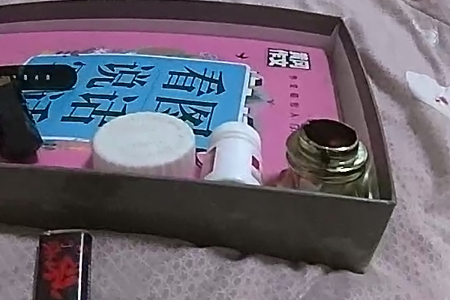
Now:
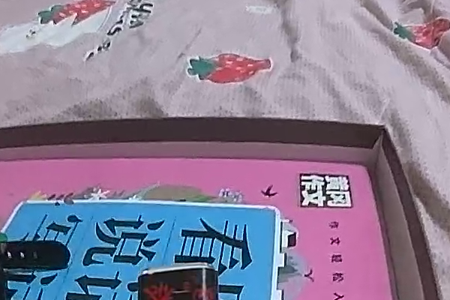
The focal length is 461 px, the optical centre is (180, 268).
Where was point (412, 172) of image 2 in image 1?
[363, 54]
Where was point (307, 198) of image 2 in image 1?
[273, 61]
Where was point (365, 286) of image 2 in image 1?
[317, 111]
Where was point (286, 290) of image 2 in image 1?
[252, 108]
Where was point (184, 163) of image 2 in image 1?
[173, 36]
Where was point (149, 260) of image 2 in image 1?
[141, 86]
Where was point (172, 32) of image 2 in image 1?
out of view
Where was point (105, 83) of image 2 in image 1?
out of view
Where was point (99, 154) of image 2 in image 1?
[102, 27]
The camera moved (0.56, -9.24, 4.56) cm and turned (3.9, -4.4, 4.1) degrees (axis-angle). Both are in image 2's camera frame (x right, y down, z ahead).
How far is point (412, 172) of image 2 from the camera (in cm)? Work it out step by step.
Match in image 1: (363, 54)
Lens distortion: too large to triangulate
Depth by eye ≈ 26.1 cm
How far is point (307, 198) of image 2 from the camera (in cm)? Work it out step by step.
Match in image 1: (273, 61)
Lens distortion: too large to triangulate
Depth by eye ≈ 26.2 cm
